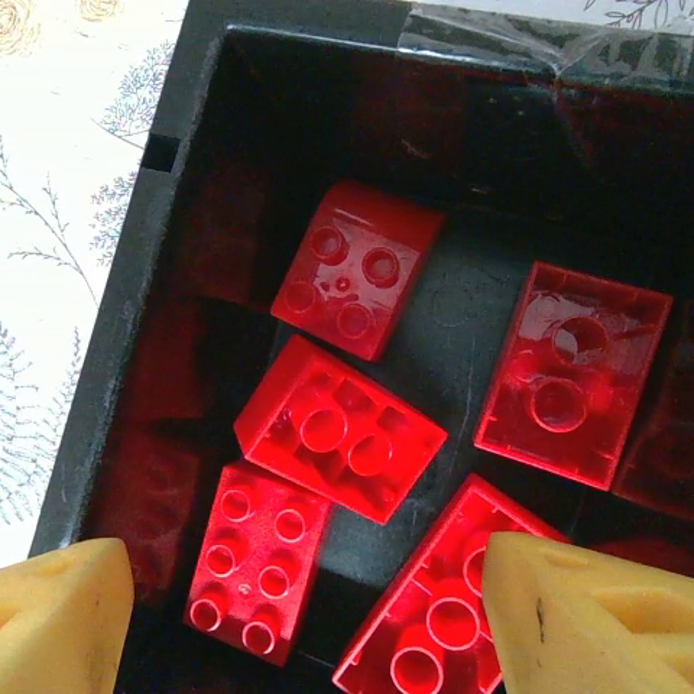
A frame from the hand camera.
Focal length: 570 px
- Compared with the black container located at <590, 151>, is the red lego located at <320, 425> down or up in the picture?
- down
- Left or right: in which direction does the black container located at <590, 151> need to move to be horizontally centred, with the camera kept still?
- left
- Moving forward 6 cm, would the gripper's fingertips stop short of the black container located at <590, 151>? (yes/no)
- no
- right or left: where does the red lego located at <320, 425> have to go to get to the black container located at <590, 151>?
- right
